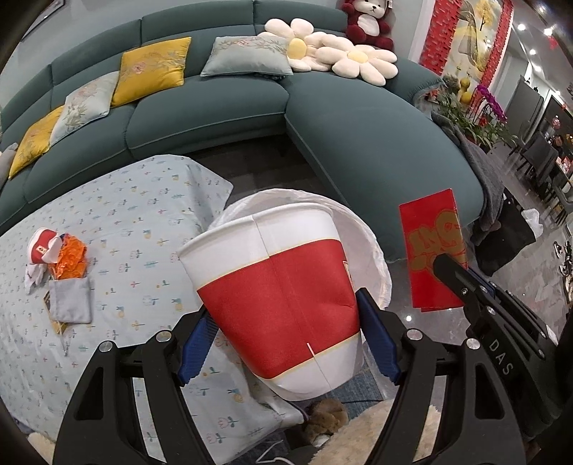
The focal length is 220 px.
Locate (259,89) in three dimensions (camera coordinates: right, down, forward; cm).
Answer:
(-11.8, -59.7, 78.0)

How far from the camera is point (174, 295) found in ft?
0.844

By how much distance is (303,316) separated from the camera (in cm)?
9.0

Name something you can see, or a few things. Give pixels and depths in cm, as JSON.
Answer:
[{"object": "red-and-white paper cup", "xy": [276, 297], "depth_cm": 8.9}]

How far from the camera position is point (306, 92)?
0.783 meters

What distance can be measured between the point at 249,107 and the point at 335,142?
415mm

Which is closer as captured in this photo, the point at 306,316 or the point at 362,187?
the point at 306,316

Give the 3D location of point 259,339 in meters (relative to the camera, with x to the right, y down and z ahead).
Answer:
(-0.012, 0.046, 0.086)

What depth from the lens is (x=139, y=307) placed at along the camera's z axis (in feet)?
0.789

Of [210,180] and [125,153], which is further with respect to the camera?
[125,153]

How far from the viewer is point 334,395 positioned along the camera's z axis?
535 millimetres

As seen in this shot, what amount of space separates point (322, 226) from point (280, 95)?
90.8cm

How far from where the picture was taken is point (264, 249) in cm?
9.1

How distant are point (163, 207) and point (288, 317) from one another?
341mm

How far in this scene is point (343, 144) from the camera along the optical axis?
58.6 cm

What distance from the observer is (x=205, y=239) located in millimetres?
88

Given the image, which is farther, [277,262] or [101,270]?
[101,270]

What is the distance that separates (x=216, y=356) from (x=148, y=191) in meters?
0.321
